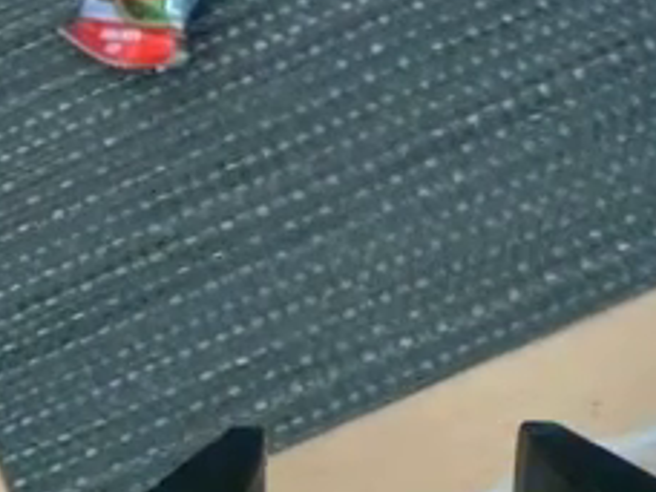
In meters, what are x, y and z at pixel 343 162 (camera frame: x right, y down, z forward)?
(0.004, -0.023, 0.260)

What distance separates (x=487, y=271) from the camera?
256 mm

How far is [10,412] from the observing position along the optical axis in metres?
0.244

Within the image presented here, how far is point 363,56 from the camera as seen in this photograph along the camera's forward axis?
0.873ft

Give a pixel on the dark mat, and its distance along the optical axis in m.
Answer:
(556, 38), 0.269 m

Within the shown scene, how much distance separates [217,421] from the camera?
0.805ft

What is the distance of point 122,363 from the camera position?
0.247m

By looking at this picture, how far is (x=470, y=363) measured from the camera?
25.0 centimetres

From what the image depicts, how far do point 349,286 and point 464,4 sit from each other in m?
0.087

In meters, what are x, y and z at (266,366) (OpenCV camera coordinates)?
(-0.017, 0.033, 0.249)

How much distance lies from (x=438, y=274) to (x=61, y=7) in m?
0.131

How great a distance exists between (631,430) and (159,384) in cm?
12.6

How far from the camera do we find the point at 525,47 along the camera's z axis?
26.8 cm

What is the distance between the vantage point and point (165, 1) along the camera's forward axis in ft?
0.790

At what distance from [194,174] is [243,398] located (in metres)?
0.063
